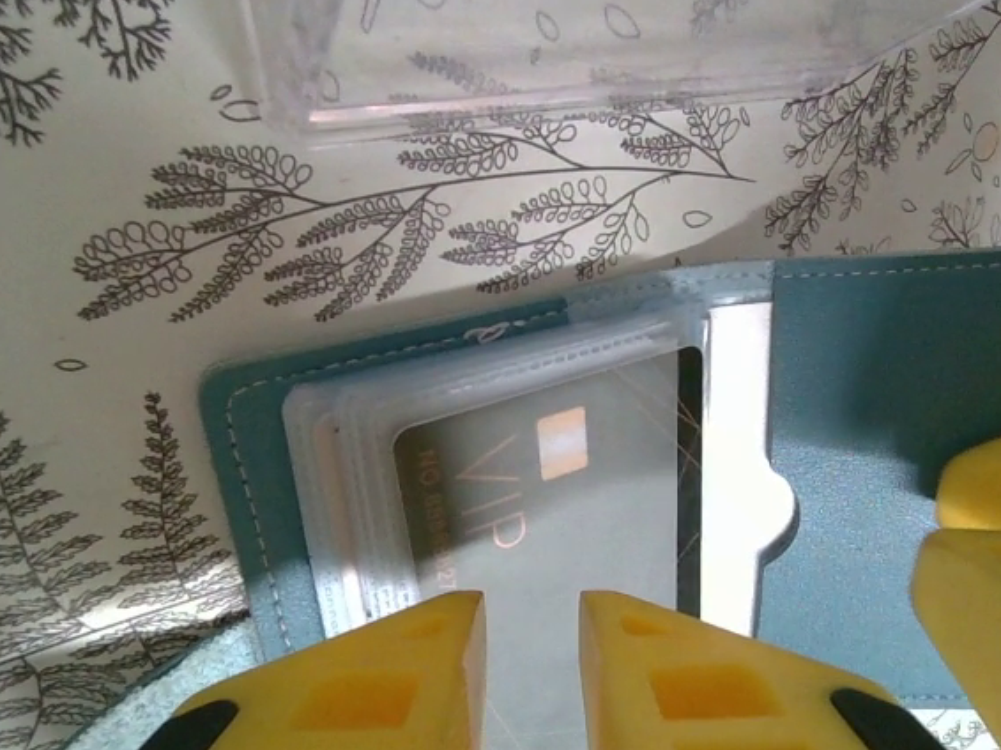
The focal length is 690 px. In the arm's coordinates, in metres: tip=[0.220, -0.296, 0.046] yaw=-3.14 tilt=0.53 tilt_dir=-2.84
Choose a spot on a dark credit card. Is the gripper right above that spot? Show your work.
Dark credit card: pixel (533, 492)
Where the gripper would land: (479, 559)
Gap right in the picture ≈ 0.010 m
Gap up in the picture ≈ 0.010 m
Picture right, in the arm's axes = (cos(yaw), sin(yaw)) = (cos(-3.14), sin(-3.14)) = (-1.000, -0.002)
Picture up, in the arm's axes = (-sin(yaw), cos(yaw)) = (0.002, -1.000)
Move = gap right × picture right + gap up × picture up = 0.010 × (-1.000, -0.002) + 0.010 × (0.002, -1.000) = (-0.010, -0.010) m
Goal = tip + move = (0.220, -0.296) + (-0.010, -0.010) = (0.210, -0.306) m
Distance to move = √((-0.010)² + (-0.010)²) = 0.014 m
Lined up (within 0.02 m)? 0.014 < 0.02, so yes
